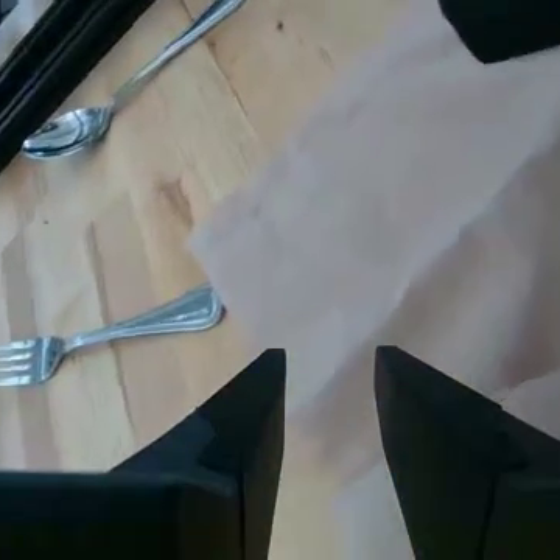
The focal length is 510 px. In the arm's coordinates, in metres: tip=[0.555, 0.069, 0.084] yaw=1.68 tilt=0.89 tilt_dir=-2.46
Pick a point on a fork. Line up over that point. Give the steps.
Fork: pixel (78, 341)
Going straight down, the gripper lands at: (450, 410)
Error right in the picture ≈ -0.204 m
Error up in the picture ≈ 0.051 m
Picture right, in the arm's axes = (cos(yaw), sin(yaw)) = (cos(1.68), sin(1.68)) = (-0.109, 0.994)
Picture up, in the arm's axes = (-sin(yaw), cos(yaw)) = (-0.994, -0.109)
Move = error right × picture right + error up × picture up = -0.204 × (-0.109, 0.994) + 0.051 × (-0.994, -0.109) = (-0.028, -0.208) m
Goal = tip + move = (0.555, 0.069) + (-0.028, -0.208) = (0.527, -0.139) m
Length of the move = √((-0.028)² + (-0.208)²) = 0.210 m
Already lined up (within 0.02 m)? 0.210 ≥ 0.02, so no
